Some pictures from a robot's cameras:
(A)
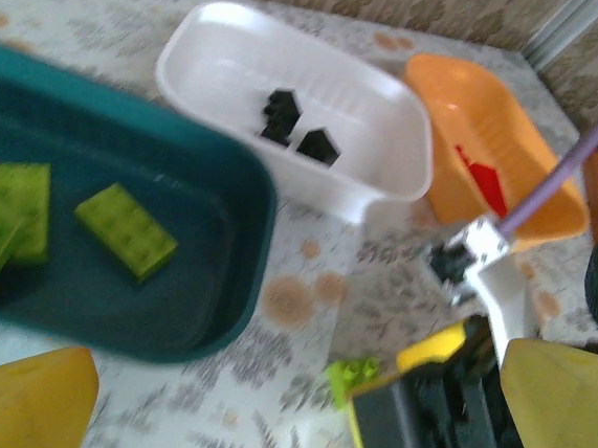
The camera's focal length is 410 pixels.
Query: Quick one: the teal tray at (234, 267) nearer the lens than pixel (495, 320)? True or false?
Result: False
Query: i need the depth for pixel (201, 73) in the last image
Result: Around 395 millimeters.
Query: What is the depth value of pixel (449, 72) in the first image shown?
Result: Looks like 502 millimeters.
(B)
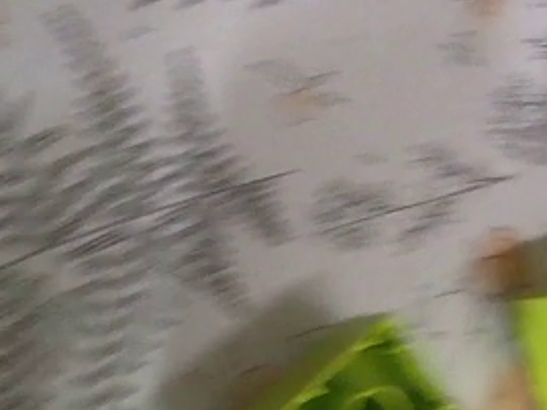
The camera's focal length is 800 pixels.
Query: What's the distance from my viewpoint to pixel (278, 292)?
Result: It's 180 millimeters away.
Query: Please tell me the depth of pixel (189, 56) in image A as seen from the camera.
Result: 368 millimeters, roughly.
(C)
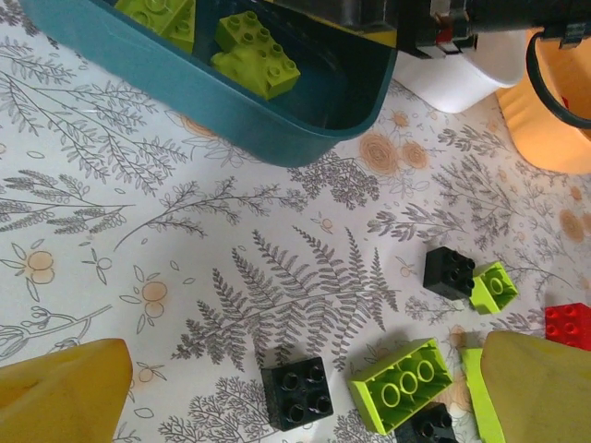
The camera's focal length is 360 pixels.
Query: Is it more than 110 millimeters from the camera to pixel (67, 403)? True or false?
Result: False
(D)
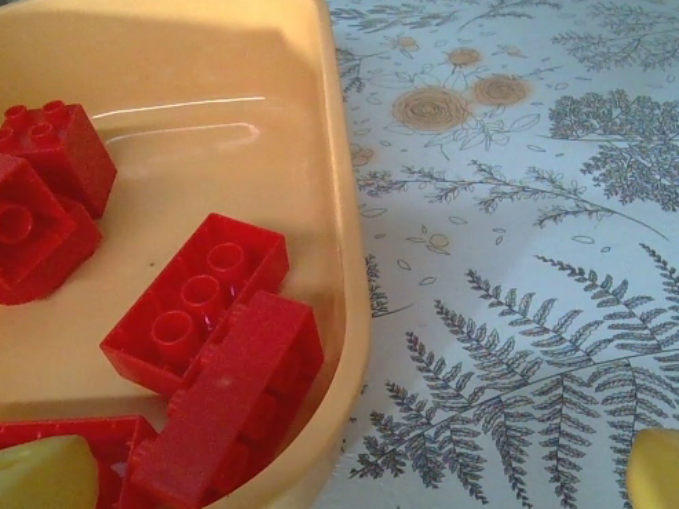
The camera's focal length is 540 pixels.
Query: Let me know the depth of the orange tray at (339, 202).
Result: The depth is 146 millimeters.
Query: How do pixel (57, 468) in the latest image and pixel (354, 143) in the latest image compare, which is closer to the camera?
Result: The closer one is pixel (57, 468) in the latest image.
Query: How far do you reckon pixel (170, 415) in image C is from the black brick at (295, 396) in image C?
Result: That's roughly 65 millimeters.
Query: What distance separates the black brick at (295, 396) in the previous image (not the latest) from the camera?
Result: I'd estimate 192 millimeters.
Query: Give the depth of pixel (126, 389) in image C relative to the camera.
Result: Roughly 94 millimeters.
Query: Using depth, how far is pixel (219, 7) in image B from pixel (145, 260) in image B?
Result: It's about 62 millimeters.
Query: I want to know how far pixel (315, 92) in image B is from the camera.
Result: It's 193 millimeters away.
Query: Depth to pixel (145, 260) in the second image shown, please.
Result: It's 170 millimeters away.
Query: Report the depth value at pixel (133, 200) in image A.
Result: It's about 304 millimeters away.
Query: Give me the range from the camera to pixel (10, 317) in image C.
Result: Pixel (10, 317) in image C sits about 170 millimeters away.
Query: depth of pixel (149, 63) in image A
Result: It's 384 millimeters away.
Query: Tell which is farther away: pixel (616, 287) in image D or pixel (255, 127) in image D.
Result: That's pixel (255, 127) in image D.
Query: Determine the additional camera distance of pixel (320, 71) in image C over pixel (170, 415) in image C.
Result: Close to 129 millimeters.
